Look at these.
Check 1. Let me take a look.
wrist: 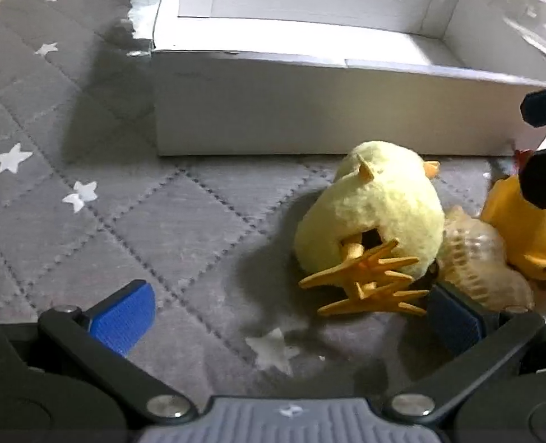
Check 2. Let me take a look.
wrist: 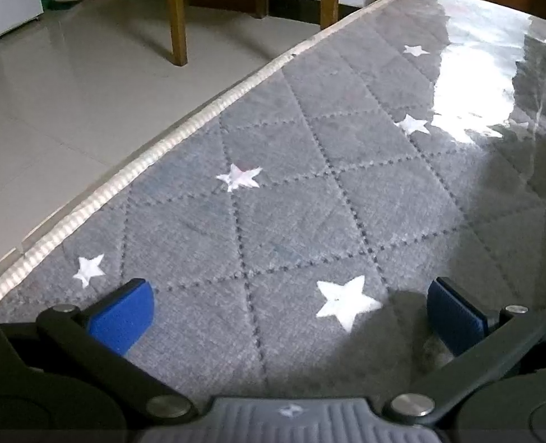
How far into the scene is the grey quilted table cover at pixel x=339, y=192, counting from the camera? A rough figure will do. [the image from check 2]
20 cm.
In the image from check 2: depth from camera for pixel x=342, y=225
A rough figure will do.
18 cm.
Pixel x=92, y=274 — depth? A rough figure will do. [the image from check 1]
18 cm.
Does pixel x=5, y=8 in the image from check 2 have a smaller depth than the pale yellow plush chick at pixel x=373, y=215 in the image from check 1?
No.
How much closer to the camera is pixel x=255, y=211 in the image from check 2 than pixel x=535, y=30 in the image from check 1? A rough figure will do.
30 cm.
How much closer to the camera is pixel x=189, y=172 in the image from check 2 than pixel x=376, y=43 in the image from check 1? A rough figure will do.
13 cm.
